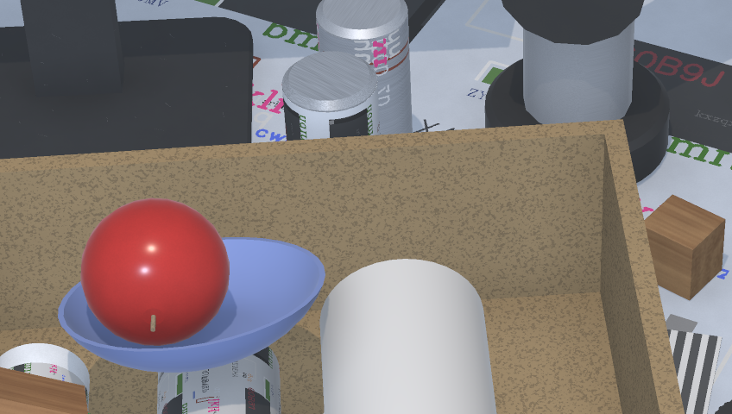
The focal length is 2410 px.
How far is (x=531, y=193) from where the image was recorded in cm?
133.4

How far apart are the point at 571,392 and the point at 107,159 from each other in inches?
11.17

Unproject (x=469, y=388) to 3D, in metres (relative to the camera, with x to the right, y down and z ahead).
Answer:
(0.051, 0.091, 1.201)

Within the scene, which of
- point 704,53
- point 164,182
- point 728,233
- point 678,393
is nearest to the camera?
point 678,393

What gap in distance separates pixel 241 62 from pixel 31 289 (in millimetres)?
263

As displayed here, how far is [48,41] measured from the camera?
4.952ft

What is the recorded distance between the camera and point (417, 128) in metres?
1.51

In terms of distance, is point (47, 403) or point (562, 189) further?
point (562, 189)

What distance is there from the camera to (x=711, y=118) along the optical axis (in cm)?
150.8

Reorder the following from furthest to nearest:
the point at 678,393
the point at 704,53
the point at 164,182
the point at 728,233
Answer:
1. the point at 704,53
2. the point at 728,233
3. the point at 164,182
4. the point at 678,393

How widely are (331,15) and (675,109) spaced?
25.8 centimetres

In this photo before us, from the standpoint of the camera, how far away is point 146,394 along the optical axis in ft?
4.39

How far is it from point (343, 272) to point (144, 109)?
0.23 meters

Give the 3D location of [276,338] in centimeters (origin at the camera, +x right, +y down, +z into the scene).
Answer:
(-4.5, 6.7, 122.0)

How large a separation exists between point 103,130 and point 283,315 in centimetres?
29.1

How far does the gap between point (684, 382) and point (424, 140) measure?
7.78 inches

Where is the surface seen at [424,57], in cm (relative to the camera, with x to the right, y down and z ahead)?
(3.8, -9.7, 156.9)

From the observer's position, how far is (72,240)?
1.34m

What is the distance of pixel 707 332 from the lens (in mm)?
1363

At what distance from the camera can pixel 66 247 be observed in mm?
1343

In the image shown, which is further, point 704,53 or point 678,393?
point 704,53

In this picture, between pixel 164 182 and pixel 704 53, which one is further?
pixel 704 53

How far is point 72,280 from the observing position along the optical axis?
4.459 ft
